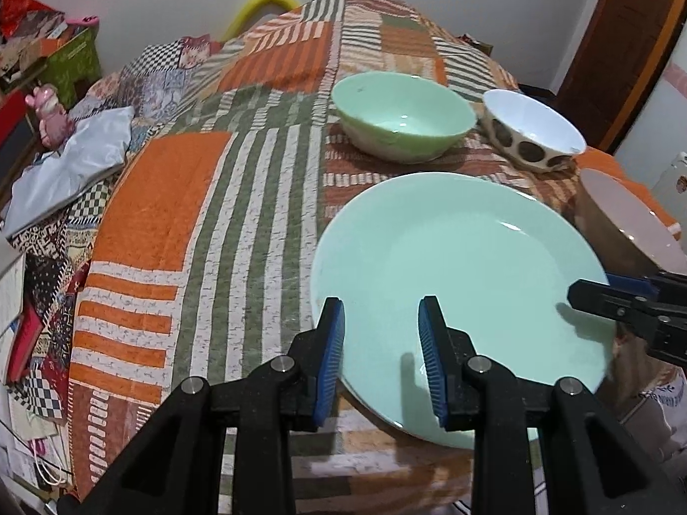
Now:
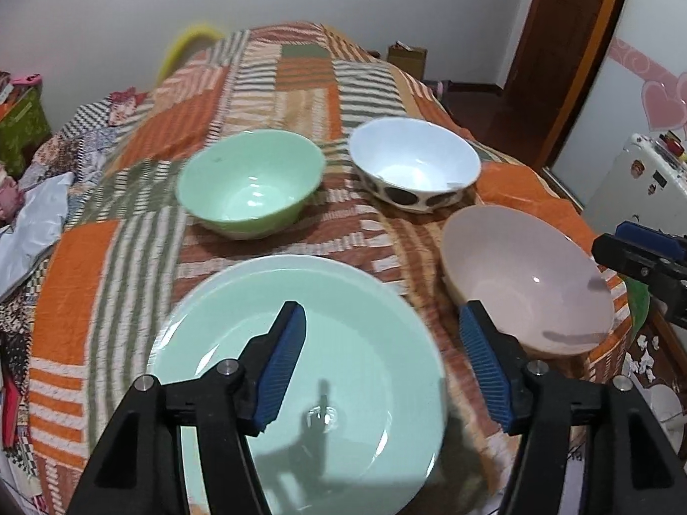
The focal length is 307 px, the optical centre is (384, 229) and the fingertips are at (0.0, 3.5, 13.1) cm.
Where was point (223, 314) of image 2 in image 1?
[408, 215]
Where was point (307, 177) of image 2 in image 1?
[454, 120]
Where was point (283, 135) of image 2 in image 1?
[425, 81]
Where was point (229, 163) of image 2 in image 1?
[370, 96]
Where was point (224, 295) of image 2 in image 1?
[402, 199]
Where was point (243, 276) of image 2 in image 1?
[426, 183]
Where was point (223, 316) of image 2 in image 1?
[407, 217]
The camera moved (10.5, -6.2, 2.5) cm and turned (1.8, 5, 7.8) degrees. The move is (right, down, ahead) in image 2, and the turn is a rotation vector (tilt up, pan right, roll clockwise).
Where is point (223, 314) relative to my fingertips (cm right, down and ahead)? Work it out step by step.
Match in image 1: (408, 215)
Lens distortion: too large to triangulate
Depth by eye ≈ 18.9 cm
Right of the camera ≈ -11.4 cm
Down from the camera ≈ 6.0 cm
From the fingertips = (right, down, depth) − fingertips = (-11.4, 6.0, 18.9) − (0.0, 3.5, 13.1) = (-11.4, 2.5, 5.8) cm
Is that point where the fingertips would close? no
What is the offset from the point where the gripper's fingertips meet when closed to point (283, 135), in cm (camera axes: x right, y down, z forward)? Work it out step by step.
Match in image 1: (425, 81)
Lens distortion: too large to triangulate
Depth by eye ≈ 30.8 cm
Right of the camera ≈ -11.0 cm
Down from the camera ≈ -10.2 cm
From the fingertips = (right, down, depth) − fingertips = (-11.0, -10.2, 30.8) − (0.0, 3.5, 13.1) = (-11.0, -13.7, 17.7) cm
Is that point where the fingertips would close? no
